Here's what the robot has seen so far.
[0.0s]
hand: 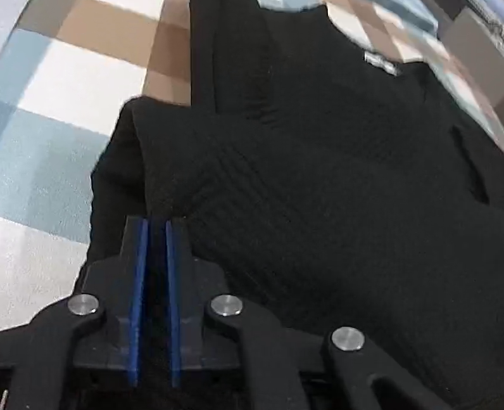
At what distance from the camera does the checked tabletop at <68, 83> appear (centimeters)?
approximately 22.9 cm
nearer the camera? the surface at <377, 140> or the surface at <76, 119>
the surface at <76, 119>
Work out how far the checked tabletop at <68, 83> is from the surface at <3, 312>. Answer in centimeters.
approximately 15.6 cm
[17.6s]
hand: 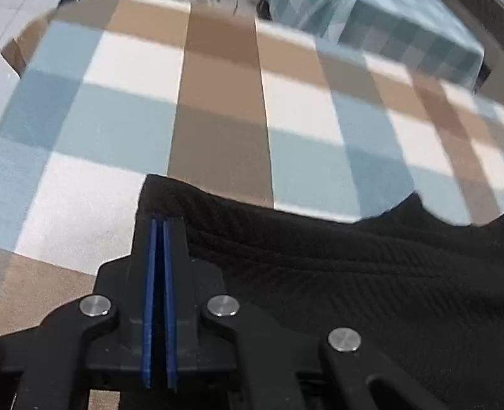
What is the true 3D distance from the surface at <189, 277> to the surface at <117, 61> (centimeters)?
approximately 24.6 cm
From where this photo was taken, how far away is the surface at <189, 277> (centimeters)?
approximately 9.6 cm
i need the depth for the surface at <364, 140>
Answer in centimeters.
approximately 34.7 cm
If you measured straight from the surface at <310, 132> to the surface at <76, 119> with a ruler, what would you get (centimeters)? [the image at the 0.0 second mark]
approximately 16.5 cm
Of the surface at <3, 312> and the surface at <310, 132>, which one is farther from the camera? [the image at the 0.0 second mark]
the surface at <310, 132>
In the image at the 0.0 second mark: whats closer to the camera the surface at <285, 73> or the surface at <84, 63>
the surface at <84, 63>
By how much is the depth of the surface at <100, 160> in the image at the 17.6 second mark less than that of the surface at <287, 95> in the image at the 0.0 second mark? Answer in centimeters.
6.6 cm
